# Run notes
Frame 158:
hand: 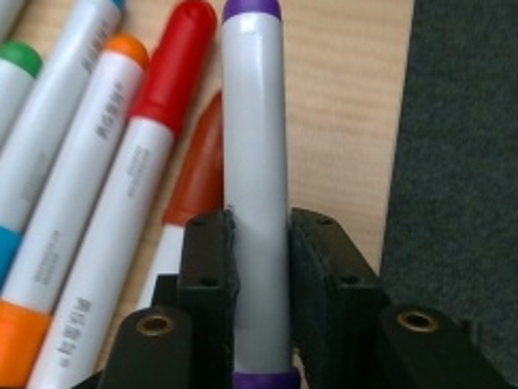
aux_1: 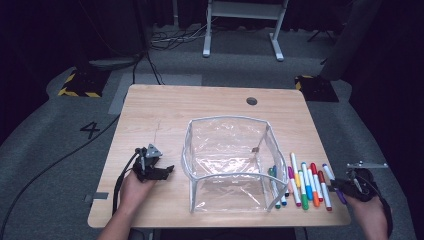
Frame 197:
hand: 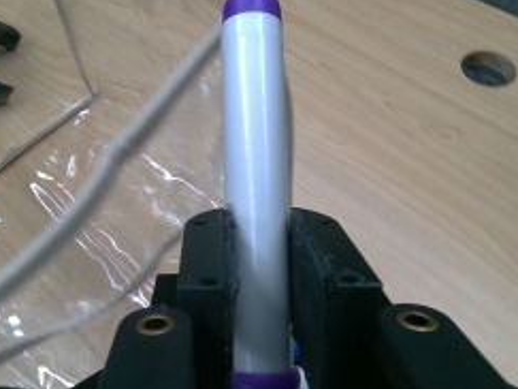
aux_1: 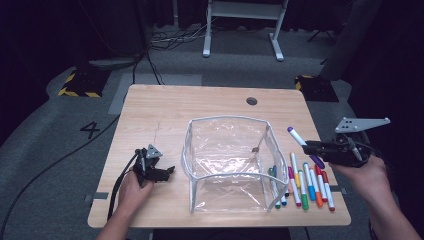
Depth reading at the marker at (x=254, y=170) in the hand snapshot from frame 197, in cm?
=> 11.2
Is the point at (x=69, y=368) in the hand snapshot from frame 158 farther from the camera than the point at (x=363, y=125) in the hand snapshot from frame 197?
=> no
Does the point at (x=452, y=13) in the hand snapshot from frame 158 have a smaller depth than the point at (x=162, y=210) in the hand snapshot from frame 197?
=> no
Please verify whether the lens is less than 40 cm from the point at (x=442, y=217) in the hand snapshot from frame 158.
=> no
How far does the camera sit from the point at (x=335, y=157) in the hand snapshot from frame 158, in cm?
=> 15.4
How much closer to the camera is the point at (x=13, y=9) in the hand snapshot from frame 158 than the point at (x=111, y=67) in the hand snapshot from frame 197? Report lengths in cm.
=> 31.0
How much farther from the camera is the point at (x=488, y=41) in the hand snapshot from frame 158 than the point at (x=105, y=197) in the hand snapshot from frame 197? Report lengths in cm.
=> 57.2
